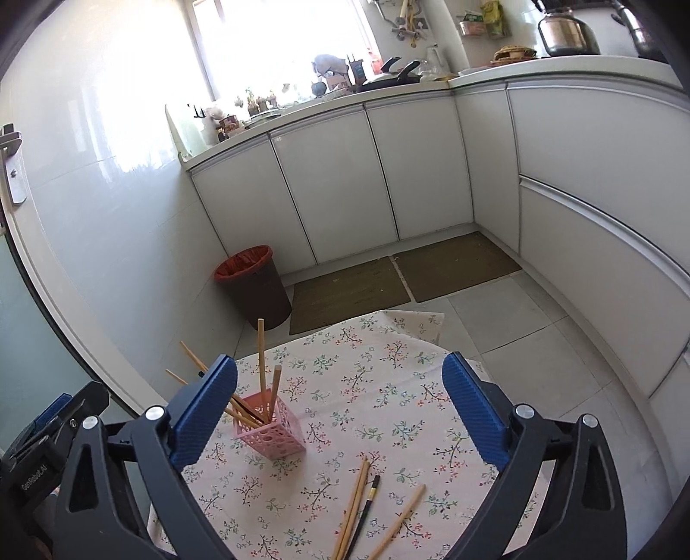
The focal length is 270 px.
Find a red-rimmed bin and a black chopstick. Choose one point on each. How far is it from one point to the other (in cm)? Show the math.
Red-rimmed bin: pixel (248, 275), depth ~ 95.1 cm
Black chopstick: pixel (377, 479), depth ~ 29.6 cm
Difference across the image ~ 50.2 cm
Depth difference = 95.1 - 29.6 = 65.5 cm
Straight-line distance = sqrt(difference across the image**2 + depth difference**2) = sqrt(50.2**2 + 65.5**2) = 82.5 cm
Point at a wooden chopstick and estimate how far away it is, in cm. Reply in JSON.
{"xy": [410, 506], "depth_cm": 25.0}
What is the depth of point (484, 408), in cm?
7.3
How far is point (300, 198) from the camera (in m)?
1.089
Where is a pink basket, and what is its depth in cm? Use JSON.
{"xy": [281, 438], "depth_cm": 34.0}
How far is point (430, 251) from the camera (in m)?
1.229
